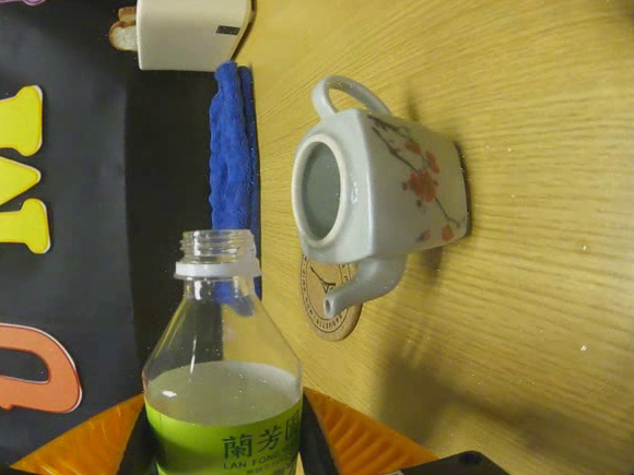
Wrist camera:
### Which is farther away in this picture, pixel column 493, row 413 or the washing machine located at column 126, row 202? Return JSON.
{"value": null}

